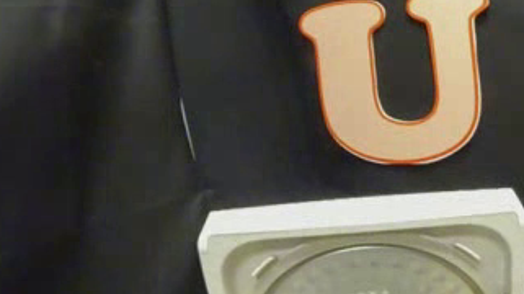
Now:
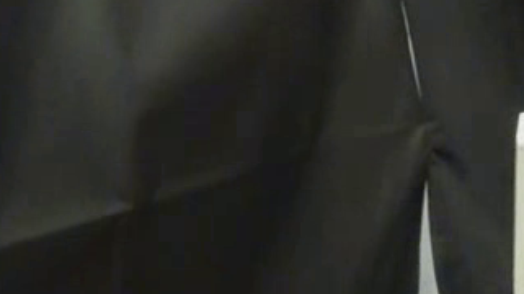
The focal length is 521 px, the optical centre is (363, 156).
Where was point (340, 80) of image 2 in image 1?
[103, 154]
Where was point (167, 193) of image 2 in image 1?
out of view
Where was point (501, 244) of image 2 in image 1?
out of view
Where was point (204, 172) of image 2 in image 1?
out of view
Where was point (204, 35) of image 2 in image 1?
out of view
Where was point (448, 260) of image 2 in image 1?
out of view
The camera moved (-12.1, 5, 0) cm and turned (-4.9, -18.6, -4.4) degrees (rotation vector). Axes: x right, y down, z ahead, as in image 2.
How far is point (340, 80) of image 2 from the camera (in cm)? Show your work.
Match in image 1: (103, 154)
Lens distortion: too large to triangulate
Depth by eye ≈ 93.8 cm
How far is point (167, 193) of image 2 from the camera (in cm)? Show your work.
Match in image 1: out of view, so can't triangulate
Depth by eye ≈ 63.8 cm
